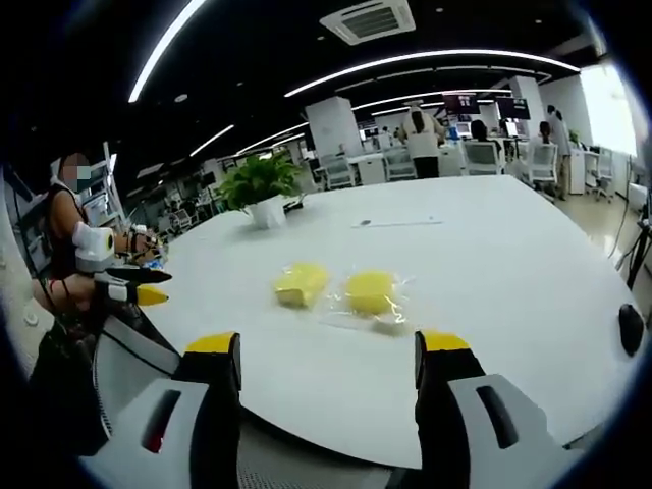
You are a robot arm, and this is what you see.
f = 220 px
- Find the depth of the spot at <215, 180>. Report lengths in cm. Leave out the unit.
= 506.6
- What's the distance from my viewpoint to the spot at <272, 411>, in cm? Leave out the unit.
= 19.8
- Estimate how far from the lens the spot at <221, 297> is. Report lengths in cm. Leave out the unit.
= 48.4
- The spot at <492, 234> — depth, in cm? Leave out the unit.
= 40.7
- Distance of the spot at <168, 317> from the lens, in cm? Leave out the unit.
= 44.4
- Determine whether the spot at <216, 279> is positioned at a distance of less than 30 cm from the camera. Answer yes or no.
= no
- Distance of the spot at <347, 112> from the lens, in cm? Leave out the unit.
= 514.5
